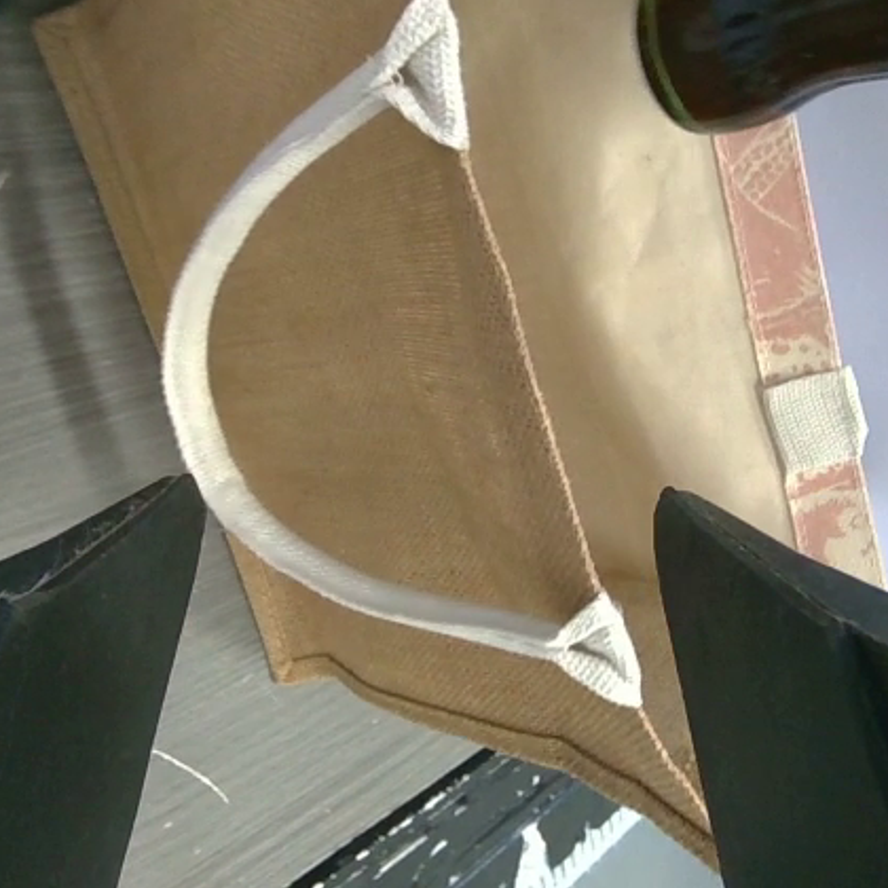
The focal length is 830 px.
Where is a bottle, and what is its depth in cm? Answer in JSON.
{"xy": [768, 11], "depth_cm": 23.6}
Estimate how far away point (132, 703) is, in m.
0.116
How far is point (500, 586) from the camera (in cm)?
26.7
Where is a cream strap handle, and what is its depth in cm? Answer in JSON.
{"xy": [411, 79], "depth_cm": 18.9}
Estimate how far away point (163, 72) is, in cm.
31.6
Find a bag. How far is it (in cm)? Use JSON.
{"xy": [483, 307], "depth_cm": 21.2}
